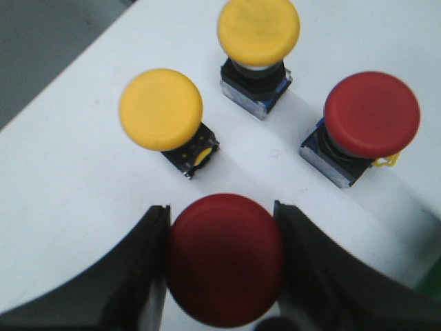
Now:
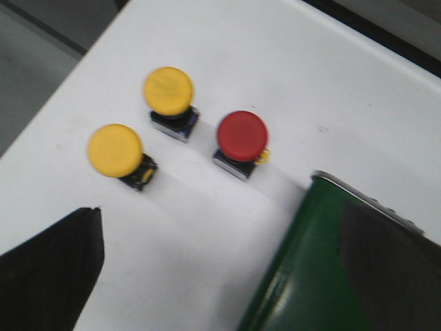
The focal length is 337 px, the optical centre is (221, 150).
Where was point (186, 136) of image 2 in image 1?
[267, 110]
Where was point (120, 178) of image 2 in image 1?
[163, 152]
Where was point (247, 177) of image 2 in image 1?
[351, 183]
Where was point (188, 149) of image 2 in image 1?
[266, 129]
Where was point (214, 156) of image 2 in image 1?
[305, 144]
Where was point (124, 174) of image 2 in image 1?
[170, 145]
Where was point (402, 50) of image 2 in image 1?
out of view
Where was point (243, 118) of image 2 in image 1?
[380, 84]
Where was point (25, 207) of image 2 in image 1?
[42, 173]
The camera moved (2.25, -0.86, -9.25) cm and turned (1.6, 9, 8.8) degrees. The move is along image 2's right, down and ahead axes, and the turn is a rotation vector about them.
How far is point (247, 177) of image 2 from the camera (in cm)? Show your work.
Same point in image 1: (351, 183)
Lens distortion: small
With the camera's turn undone = (351, 183) rotated by (-1.6, -9, -8.8) degrees = (298, 175)
Parallax in x = 298 - 247 = 51 px
Pixels from centre = 298 - 221 = 77 px
Depth = (focal length * move right - pixels from centre * move ahead) / parallax = (337 * 2.25 - 77 * (-9.25)) / 51 = (758.25 - (-712.25)) / 51 = 1470.5 / 51 = 28.8 cm
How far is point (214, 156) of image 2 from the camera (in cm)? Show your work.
Same point in image 1: (305, 144)
Lens distortion: small
With the camera's turn undone = (305, 144) rotated by (-1.6, -9, -8.8) degrees = (250, 145)
Parallax in x = 250 - 214 = 36 px
Pixels from centre = 250 - 221 = 29 px
Depth = (focal length * move right - pixels from centre * move ahead) / parallax = (337 * 2.25 - 29 * (-9.25)) / 36 = (758.25 - (-268.25)) / 36 = 1026.5 / 36 = 28.5 cm
